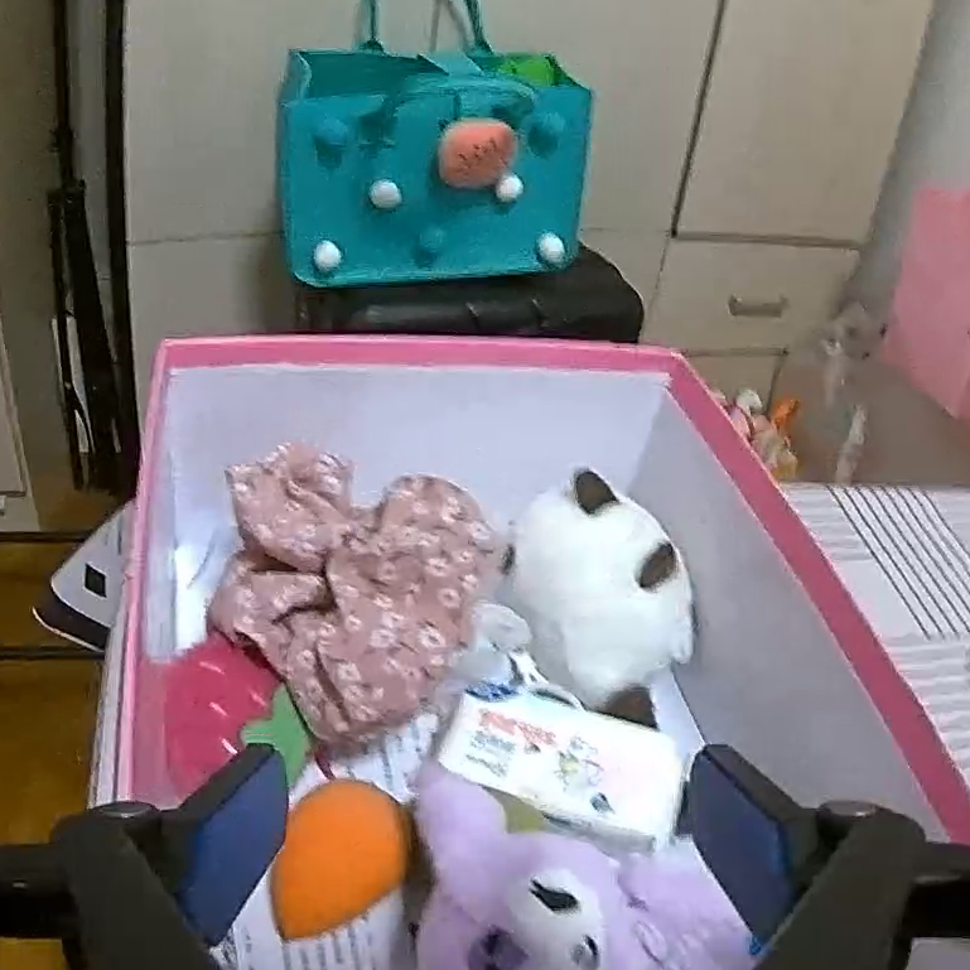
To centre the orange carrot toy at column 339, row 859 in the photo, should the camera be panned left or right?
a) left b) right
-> a) left
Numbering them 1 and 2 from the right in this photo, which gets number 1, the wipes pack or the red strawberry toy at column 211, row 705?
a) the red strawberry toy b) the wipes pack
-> b) the wipes pack
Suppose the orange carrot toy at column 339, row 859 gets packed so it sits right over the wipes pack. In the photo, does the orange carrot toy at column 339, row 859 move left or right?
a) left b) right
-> b) right
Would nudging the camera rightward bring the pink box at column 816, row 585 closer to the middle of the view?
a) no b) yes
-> b) yes
